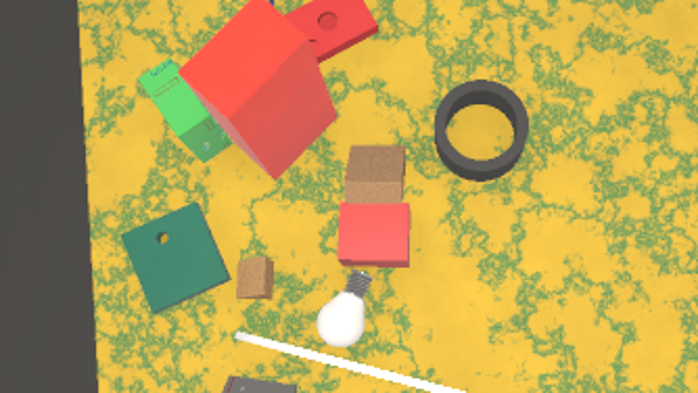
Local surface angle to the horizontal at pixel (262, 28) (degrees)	0
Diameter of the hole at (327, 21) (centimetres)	2
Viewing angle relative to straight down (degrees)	14
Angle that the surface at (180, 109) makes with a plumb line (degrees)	90
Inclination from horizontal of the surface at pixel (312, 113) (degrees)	90
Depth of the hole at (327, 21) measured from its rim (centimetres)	1
